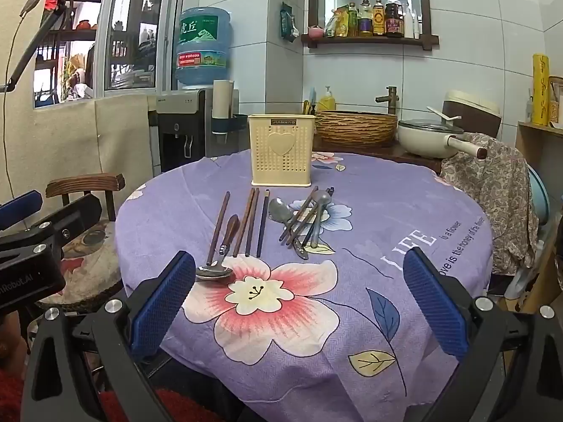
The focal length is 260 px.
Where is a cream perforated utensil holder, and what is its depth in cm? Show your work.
Location: (280, 139)
Edge pixels: (251, 149), (311, 151)
Apparent span = sqrt((311 - 251)**2 + (151 - 149)**2) = 60 px
Real span ~ 13.1 cm
Depth = focal length * real span / apparent span = 260 * 13.1 / 60 = 56.8 cm
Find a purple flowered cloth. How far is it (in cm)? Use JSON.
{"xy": [327, 344], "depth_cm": 18.7}
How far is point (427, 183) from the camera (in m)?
0.572
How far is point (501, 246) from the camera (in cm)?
77.4
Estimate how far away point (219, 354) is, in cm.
19.5
